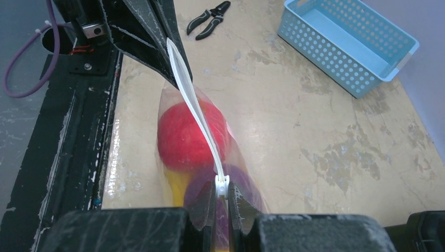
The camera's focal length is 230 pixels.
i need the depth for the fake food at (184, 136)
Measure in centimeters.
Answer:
~20.9 cm
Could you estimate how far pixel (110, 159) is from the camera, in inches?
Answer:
~15.5 in
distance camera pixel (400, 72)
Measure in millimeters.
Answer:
~617 mm
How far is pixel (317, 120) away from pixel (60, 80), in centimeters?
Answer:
~53.2 cm
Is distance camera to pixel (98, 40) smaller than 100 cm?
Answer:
Yep
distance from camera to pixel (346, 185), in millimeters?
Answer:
~443 mm
